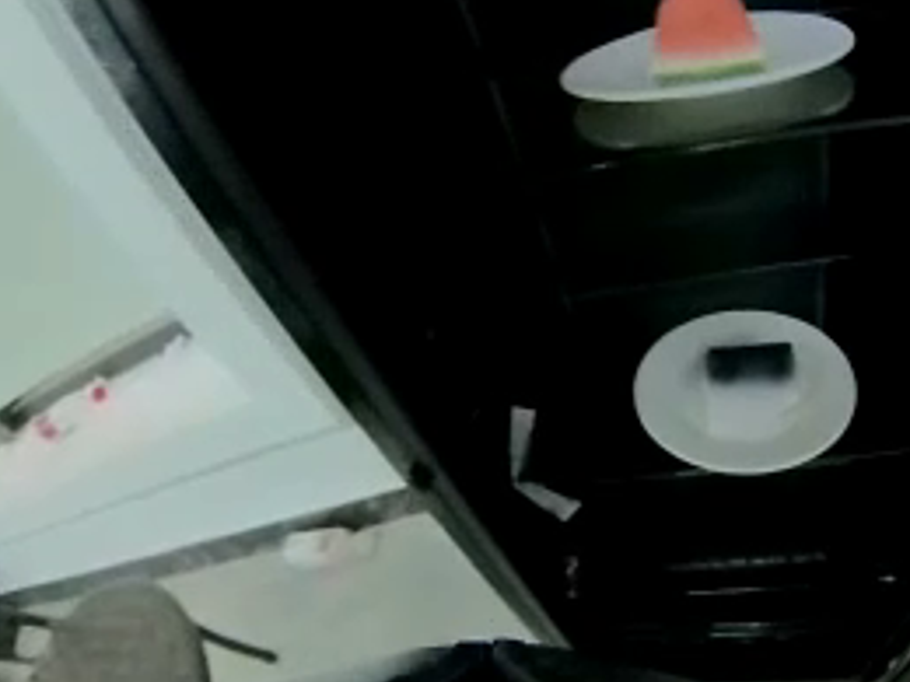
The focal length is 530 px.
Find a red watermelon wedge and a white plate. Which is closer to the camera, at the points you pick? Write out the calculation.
Red watermelon wedge: pixel (701, 36), depth: about 19.7 cm
White plate: pixel (670, 379), depth: about 36.8 cm
Depths: 19.7 < 36.8
Closer to the camera: red watermelon wedge
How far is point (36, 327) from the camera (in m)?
0.789
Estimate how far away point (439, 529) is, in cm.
94.8
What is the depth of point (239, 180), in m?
0.178
